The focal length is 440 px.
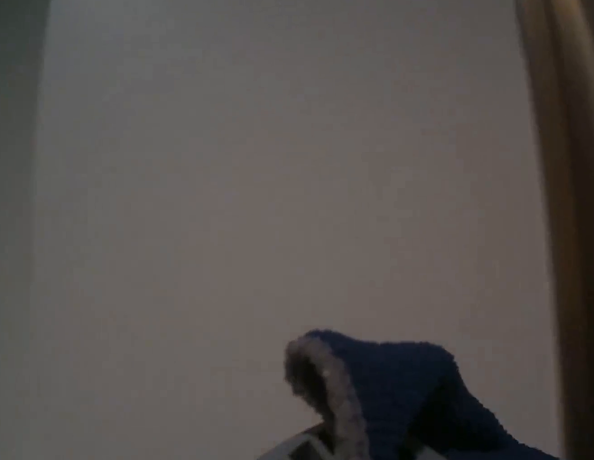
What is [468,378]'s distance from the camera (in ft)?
0.745

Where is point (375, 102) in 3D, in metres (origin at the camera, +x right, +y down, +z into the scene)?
(0.044, -0.073, 0.252)

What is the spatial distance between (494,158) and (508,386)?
0.451 feet

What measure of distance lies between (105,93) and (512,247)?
23.7 cm

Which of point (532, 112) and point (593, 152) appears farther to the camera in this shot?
point (532, 112)

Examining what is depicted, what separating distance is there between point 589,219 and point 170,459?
26.6 cm

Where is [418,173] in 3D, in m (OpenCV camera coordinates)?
(0.068, -0.033, 0.248)

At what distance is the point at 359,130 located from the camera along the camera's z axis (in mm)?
247

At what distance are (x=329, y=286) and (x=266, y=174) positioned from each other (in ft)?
0.215

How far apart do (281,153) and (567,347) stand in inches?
7.95

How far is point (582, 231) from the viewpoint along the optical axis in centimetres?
24.4

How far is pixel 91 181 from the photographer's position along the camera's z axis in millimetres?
216

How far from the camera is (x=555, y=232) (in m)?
0.252

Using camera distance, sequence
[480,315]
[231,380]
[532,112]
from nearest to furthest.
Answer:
[231,380], [480,315], [532,112]

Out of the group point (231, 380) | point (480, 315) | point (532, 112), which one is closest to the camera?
point (231, 380)

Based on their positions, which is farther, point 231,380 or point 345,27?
point 345,27

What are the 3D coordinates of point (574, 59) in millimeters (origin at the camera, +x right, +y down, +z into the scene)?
(169, -111, 254)

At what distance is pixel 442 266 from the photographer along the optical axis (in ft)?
0.783

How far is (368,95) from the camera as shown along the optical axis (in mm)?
252

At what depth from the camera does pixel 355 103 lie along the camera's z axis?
0.819 ft

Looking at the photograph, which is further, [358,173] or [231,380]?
[358,173]

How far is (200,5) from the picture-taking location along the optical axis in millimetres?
245

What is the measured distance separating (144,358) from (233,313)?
46 millimetres
